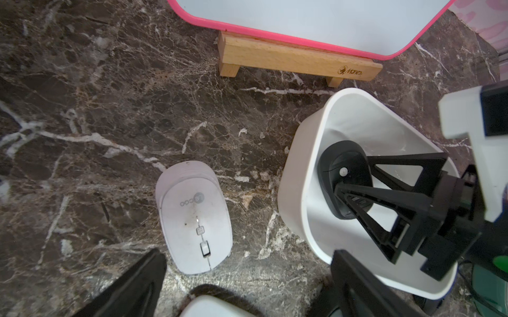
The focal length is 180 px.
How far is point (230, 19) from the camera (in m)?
0.148
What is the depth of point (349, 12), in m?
0.165
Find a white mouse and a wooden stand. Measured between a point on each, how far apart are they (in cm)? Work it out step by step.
White mouse: pixel (194, 219), depth ~ 15.1 cm
Wooden stand: pixel (296, 59), depth ~ 17.1 cm
Offset in the image plane ~ 16.6 cm
Depth offset = 17.1 - 15.1 = 2.0 cm
Straight-line distance = sqrt(offset in the image plane**2 + depth offset**2) = sqrt(16.6**2 + 2.0**2) = 16.7 cm
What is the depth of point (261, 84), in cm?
21.8
